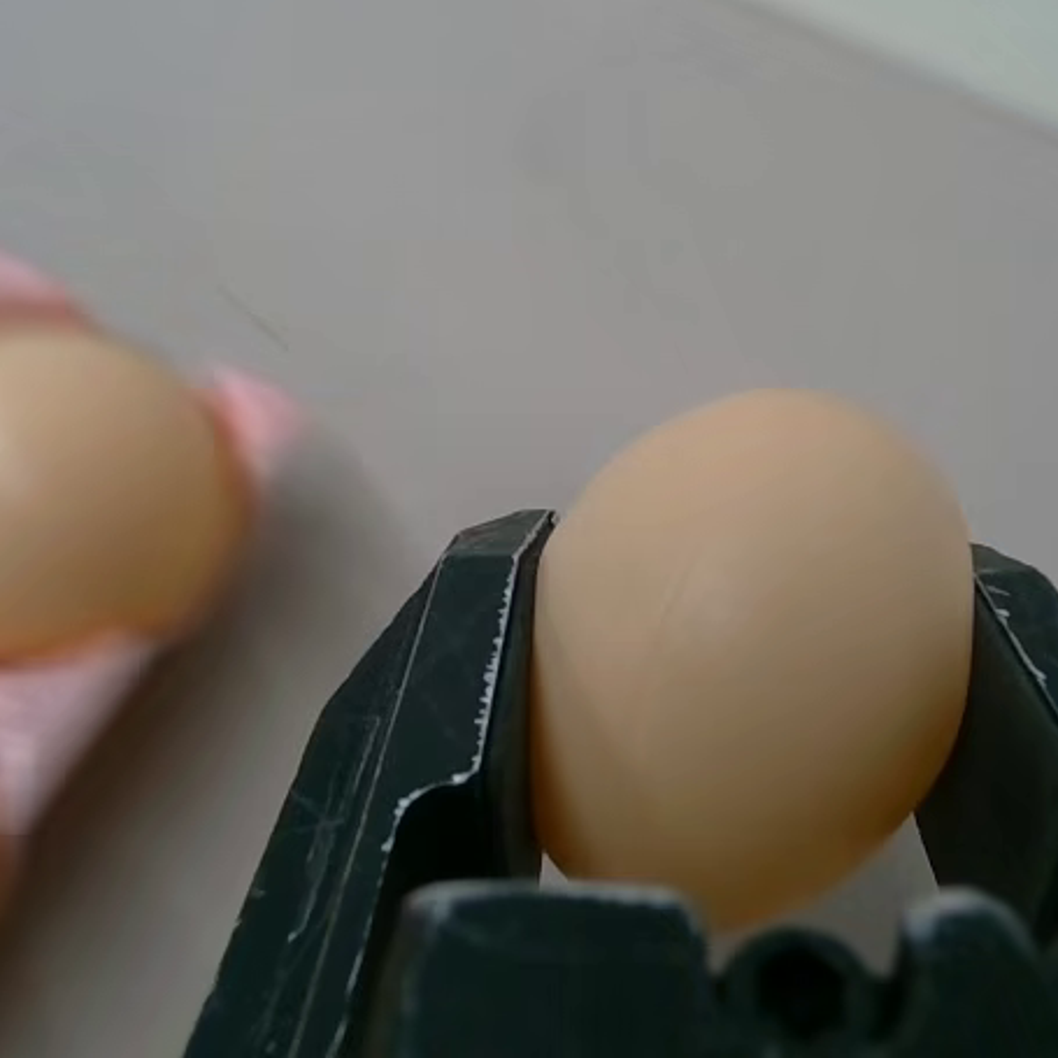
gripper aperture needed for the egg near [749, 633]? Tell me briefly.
Looks like 3.4 cm.
